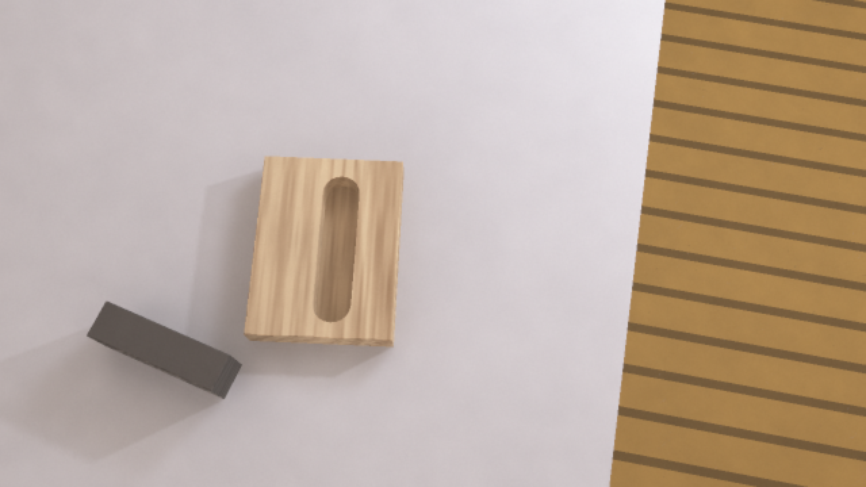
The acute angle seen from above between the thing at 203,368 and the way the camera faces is 67°.
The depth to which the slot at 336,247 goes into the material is 16 millimeters.
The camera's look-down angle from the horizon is 72°.
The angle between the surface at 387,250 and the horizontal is 0°.
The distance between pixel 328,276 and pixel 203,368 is 89 millimeters.
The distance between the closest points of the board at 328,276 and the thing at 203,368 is 14 millimeters.
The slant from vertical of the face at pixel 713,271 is 90°.
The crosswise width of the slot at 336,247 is 22 millimeters.
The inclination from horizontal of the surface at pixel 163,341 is 0°.
